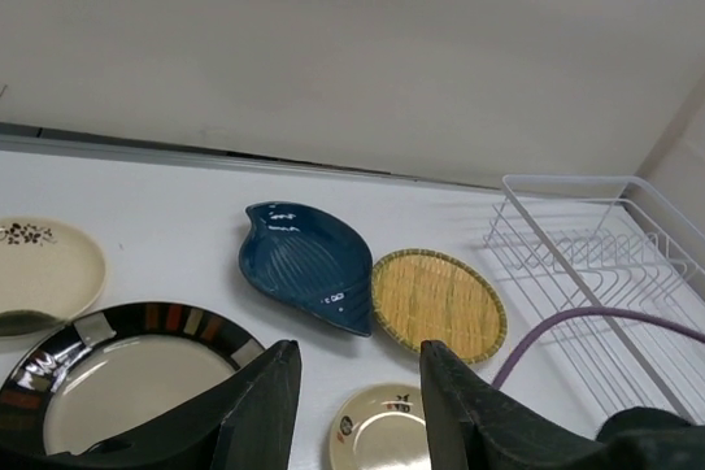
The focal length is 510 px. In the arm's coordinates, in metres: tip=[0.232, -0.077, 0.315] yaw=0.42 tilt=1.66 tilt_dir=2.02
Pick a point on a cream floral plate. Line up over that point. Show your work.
Cream floral plate: at (378, 447)
Going straight down, the gripper lands: below the image
Error right in the image: about 0.100 m
Error up in the image: about 0.138 m
Image right, in the arm's axes = (cos(yaw), sin(yaw)) = (cos(0.42), sin(0.42)) = (0.913, 0.408)
Image up, in the arm's axes = (-sin(yaw), cos(yaw)) = (-0.408, 0.913)
Move = error right * image right + error up * image up = 0.100 * (0.913, 0.408) + 0.138 * (-0.408, 0.913) = (0.035, 0.167) m
Goal = tip + move = (0.232, -0.077) + (0.035, 0.167) = (0.267, 0.090) m
Distance to move = sqrt(0.035^2 + 0.167^2) = 0.171 m
Already lined up (within 0.02 m)? 0.171 >= 0.02, so no
